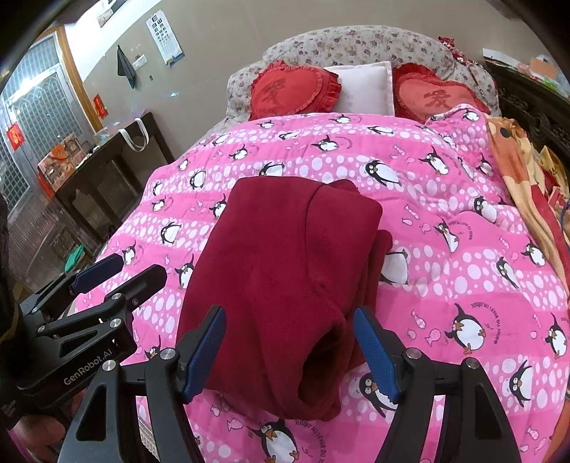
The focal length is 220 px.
For this image, is the camera closer to the surface at (453, 222) or not, when compared with the surface at (321, 278)? Write 1 for yes and 0 for no. -> 0
Find the depth of the surface at (197, 195). -> 0.433 m.
Which is closer to where the photo was taken from, the surface at (436, 194) or the surface at (366, 301)? -> The surface at (366, 301).
How far does the camera sit from the surface at (107, 292)? -> 0.330 m.
please estimate depth for the surface at (386, 163) -> 0.295 m.
Estimate how far the surface at (386, 163) lies from the surface at (436, 194) in the physical scene. -> 0.093 m.
